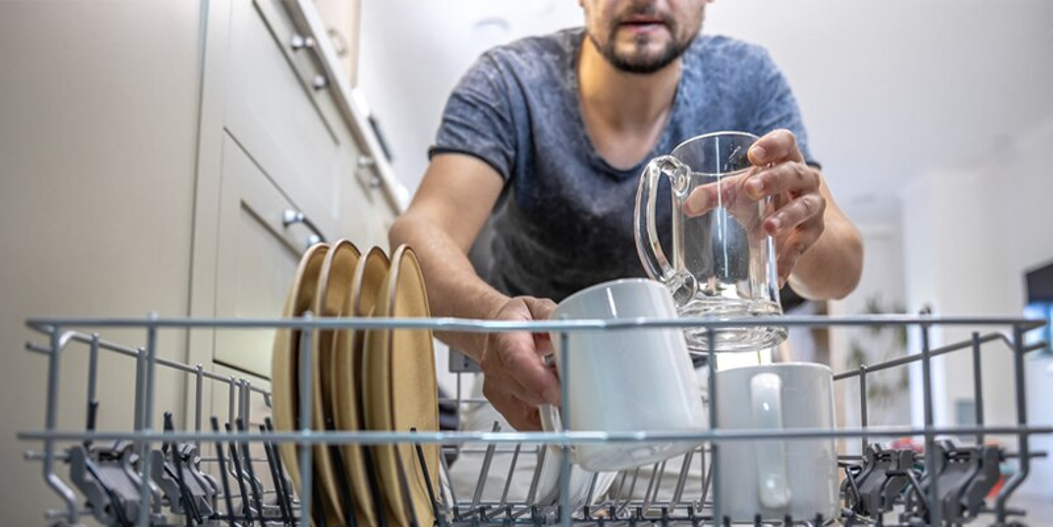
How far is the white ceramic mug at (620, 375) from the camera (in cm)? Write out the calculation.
Edge pixels: (606, 282), (647, 465)
Actual size ≈ 7.9 cm
Apparent size = √((647 − 606)² + (465 − 282)²) = 188 px
Focal length ≈ 990 px
Depth = focal length × actual size / apparent size = 990 × 7.9 / 188 = 41.6 cm
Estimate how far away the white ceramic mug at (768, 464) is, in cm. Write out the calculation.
Edge pixels: (777, 363), (777, 518)
Actual size ≈ 7.5 cm
Apparent size = 518 − 363 = 155 px
Depth = focal length × actual size / apparent size = 990 × 7.5 / 155 = 47.9 cm
